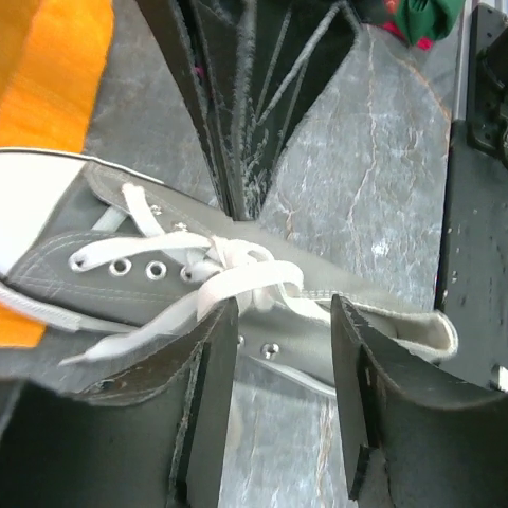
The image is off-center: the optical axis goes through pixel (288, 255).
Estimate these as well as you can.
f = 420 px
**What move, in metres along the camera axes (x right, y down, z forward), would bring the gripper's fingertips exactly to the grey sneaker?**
(-0.093, -0.025, 0.034)

